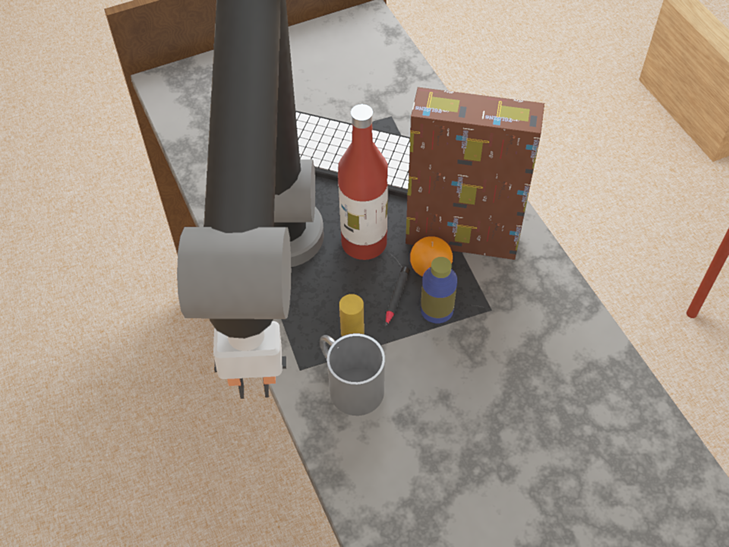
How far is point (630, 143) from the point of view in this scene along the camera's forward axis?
2.73 meters

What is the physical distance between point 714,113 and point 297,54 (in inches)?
52.94

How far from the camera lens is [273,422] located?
222.4 centimetres

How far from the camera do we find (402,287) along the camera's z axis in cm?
148.9

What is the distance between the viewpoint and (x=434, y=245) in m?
1.47

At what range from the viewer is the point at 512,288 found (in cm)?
150.0

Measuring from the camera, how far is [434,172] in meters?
1.39

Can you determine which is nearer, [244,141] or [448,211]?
[244,141]

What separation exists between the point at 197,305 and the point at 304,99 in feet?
2.81

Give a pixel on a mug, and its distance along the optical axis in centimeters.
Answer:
(355, 367), 141.4 centimeters

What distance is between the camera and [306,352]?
4.708 ft

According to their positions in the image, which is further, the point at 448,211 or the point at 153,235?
the point at 153,235

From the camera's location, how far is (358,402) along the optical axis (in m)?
1.34

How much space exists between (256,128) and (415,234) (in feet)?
1.79

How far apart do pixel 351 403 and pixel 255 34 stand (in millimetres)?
549

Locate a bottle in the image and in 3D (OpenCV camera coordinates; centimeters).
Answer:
(438, 291), at (11.1, 2.7, 139.3)

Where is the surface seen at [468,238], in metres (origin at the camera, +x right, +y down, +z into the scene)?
(0.169, -0.056, 1.508)

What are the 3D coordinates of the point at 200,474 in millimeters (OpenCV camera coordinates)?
(-379, 463, 2151)

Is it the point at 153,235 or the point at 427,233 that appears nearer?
the point at 427,233
